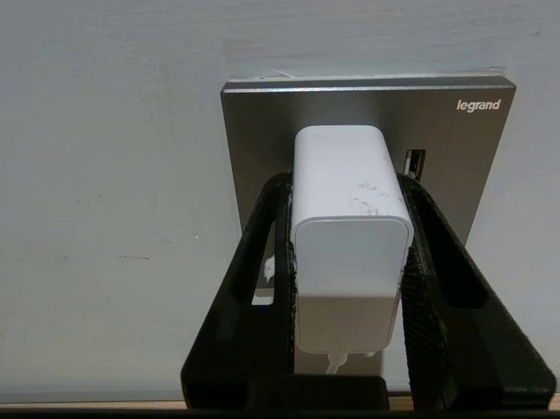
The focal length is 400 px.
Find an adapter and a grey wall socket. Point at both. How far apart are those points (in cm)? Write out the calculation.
Adapter: at (347, 235), depth: about 9.8 cm
Grey wall socket: at (468, 142), depth: about 13.7 cm
Offset in the image plane: about 5.4 cm
Depth offset = 13.7 - 9.8 = 3.9 cm
Total distance = sqrt(offset in the image plane^2 + depth offset^2) = sqrt(5.4^2 + 3.9^2) = 6.7 cm
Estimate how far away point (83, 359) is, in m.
0.227
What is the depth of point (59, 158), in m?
0.151
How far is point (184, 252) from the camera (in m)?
0.179
